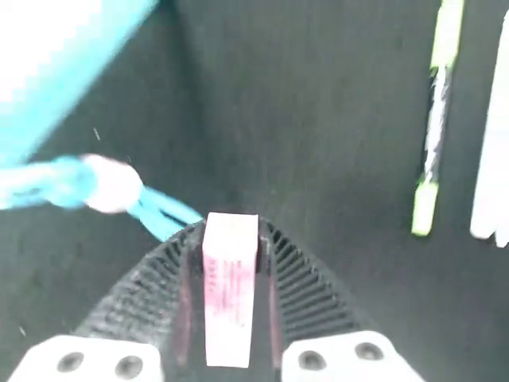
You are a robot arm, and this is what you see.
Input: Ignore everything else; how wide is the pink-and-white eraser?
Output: approx. 0.017 metres
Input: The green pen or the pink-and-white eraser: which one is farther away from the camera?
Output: the green pen
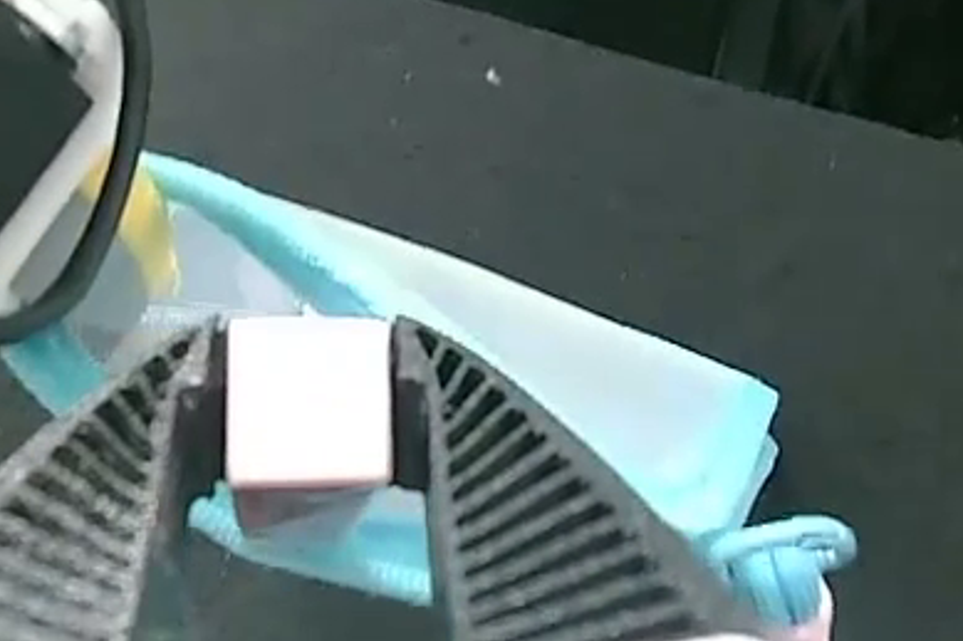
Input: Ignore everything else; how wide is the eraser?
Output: approx. 0.017 metres
